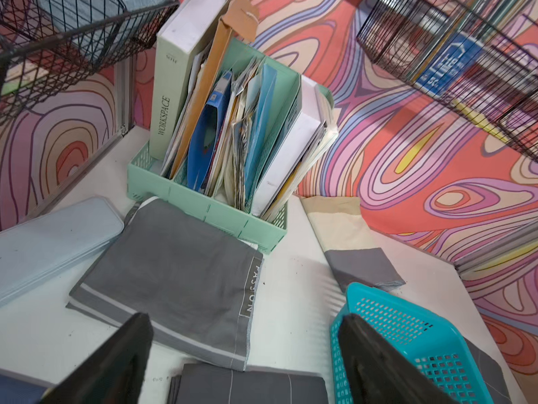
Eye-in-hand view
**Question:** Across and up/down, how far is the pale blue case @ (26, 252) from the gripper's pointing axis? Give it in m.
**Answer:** 0.308 metres left, then 0.119 metres down.

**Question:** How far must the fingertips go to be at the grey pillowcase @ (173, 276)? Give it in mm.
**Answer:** Approx. 339 millimetres.

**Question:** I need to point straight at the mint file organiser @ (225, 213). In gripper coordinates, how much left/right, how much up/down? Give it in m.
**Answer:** 0.037 metres left, then 0.136 metres down.

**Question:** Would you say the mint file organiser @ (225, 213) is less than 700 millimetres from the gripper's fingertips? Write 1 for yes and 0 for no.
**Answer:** 1

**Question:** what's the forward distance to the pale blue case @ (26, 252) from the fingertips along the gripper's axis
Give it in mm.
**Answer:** Approx. 189 millimetres.

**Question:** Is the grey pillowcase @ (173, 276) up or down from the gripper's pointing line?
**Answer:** Down.

